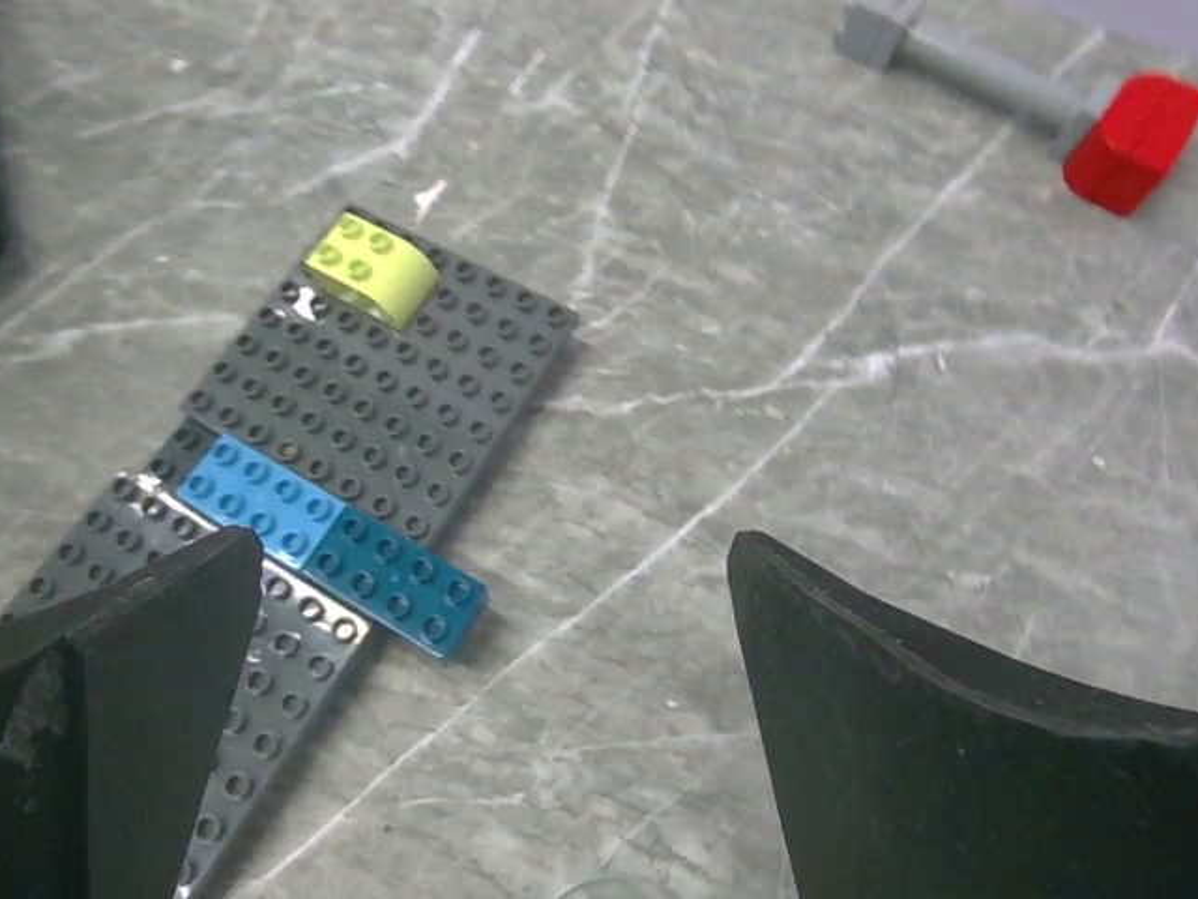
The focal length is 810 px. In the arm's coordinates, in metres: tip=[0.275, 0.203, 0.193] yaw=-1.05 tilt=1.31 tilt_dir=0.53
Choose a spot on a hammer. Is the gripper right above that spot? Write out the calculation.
Hammer: at (1122, 130)
Where the gripper would land: (527, 696)
Error right in the picture ~ 0.288 m
Error up in the picture ~ 0.255 m
Picture right, in the arm's axes = (cos(yaw), sin(yaw)) = (cos(-1.05), sin(-1.05)) = (0.498, -0.867)
Picture up, in the arm's axes = (-sin(yaw), cos(yaw)) = (0.867, 0.498)
Move = error right * picture right + error up * picture up = 0.288 * (0.498, -0.867) + 0.255 * (0.867, 0.498) = (0.365, -0.123) m
Goal = tip + move = (0.275, 0.203) + (0.365, -0.123) = (0.640, 0.080) m
Length of the move = sqrt(0.365**2 + (-0.123)**2) = 0.385 m
Lined up (within 0.02 m)? 0.385 >= 0.02, so no
